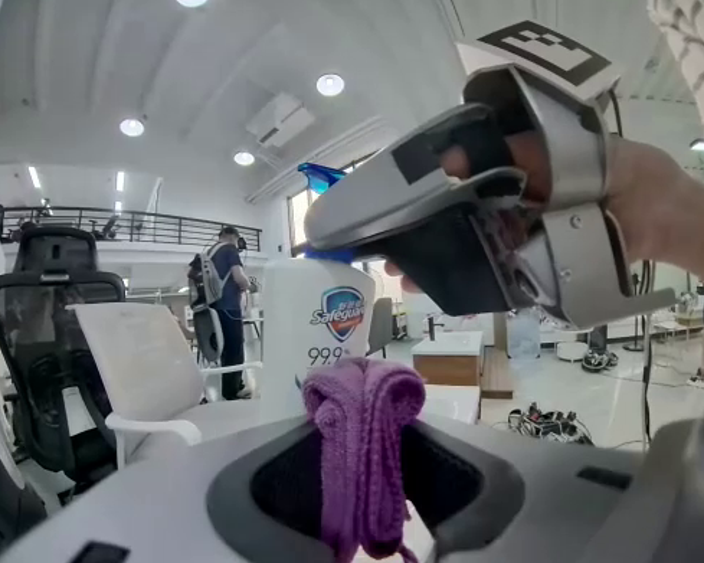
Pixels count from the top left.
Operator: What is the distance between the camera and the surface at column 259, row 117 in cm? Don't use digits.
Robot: four hundred twenty-two centimetres
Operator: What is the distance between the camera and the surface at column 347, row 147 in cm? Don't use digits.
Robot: four hundred eighty centimetres
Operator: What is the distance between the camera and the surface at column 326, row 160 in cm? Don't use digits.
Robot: five hundred thirteen centimetres
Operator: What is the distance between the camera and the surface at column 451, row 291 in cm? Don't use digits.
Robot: thirteen centimetres
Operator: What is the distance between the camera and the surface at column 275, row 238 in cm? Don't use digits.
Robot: six hundred eleven centimetres
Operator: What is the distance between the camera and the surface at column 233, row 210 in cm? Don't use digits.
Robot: five hundred seventy-two centimetres
